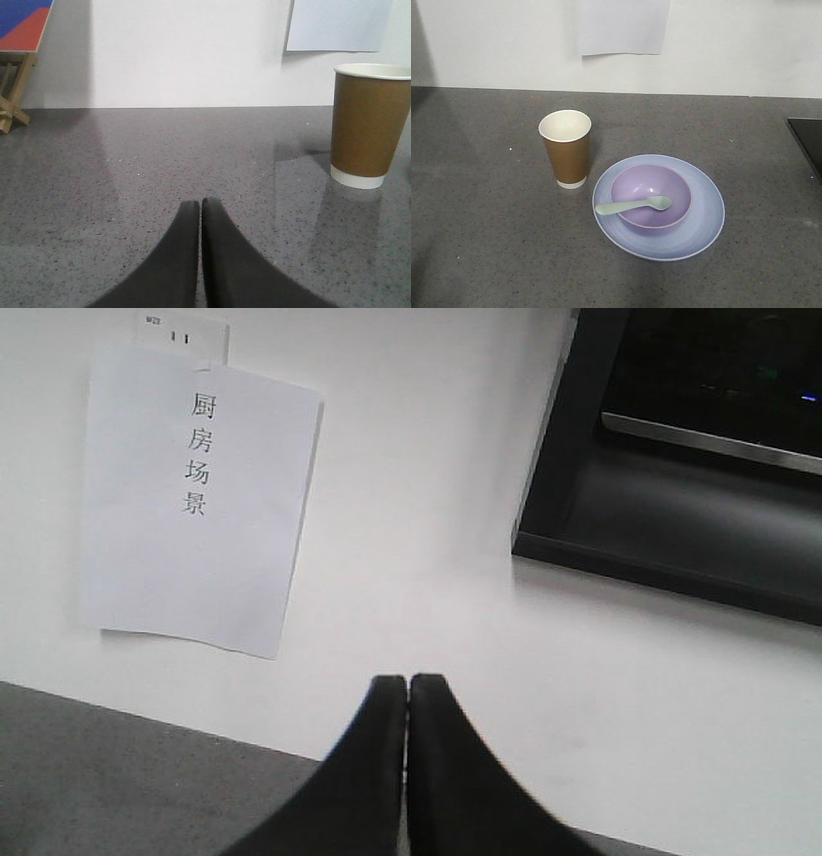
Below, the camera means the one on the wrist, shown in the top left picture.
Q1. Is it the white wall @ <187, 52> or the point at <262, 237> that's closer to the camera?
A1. The point at <262, 237>.

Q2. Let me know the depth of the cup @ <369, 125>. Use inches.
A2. Approximately 13.0 in.

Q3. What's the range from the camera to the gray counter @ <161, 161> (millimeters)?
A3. Approximately 406 mm.

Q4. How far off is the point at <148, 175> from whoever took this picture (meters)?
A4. Approximately 0.368 m.

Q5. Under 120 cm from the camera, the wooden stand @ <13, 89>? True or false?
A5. True.

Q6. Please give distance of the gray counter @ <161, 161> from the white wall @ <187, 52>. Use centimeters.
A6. Approximately 31.2 cm.

